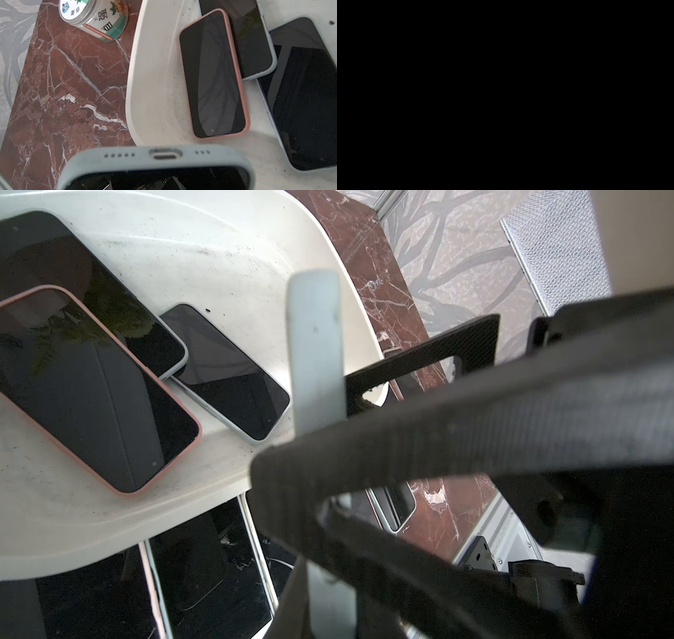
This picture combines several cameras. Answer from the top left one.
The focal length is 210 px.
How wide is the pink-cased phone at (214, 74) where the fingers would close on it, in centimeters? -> I'd say 7 cm.
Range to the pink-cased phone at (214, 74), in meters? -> Around 0.26 m.
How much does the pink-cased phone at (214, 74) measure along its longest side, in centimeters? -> 15 cm, roughly.
